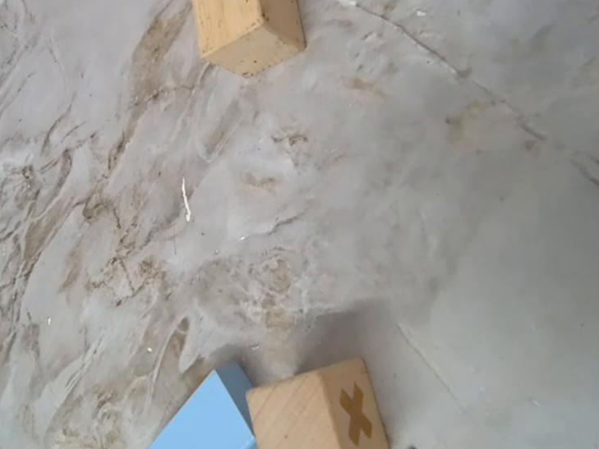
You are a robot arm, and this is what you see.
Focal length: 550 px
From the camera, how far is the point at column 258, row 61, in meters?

Somewhere near 0.210 m.

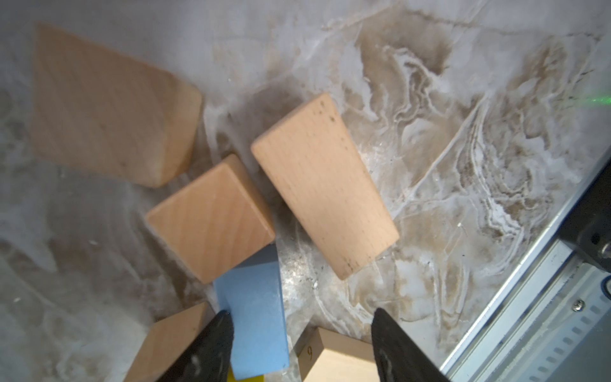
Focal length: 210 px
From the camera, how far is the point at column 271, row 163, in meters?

Somewhere near 0.066 m.

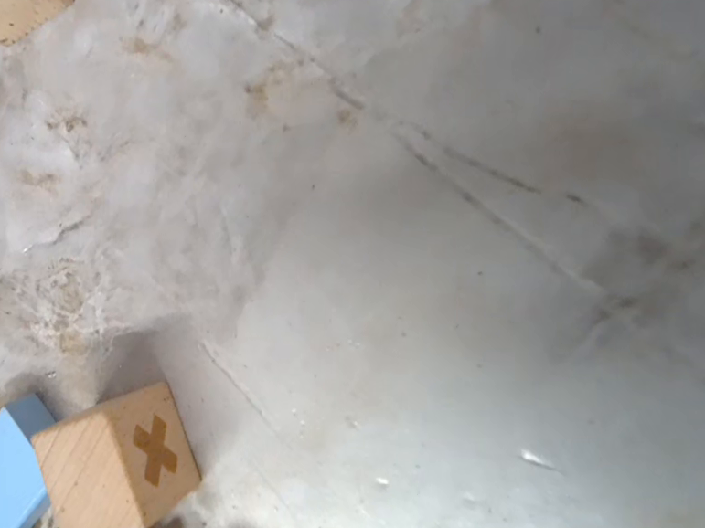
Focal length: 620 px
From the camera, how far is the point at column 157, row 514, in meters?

Somewhere near 0.149 m.

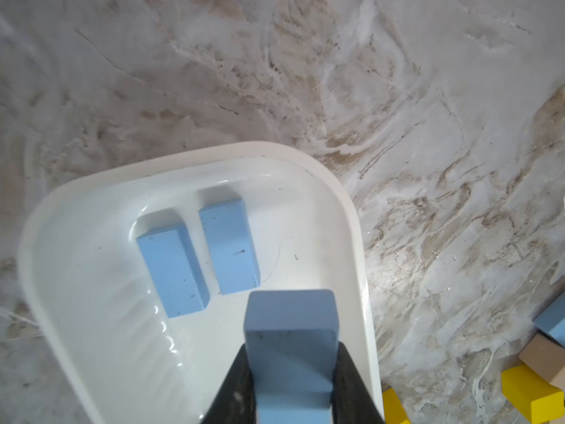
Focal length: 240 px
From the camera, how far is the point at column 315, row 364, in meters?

Somewhere near 0.073 m.

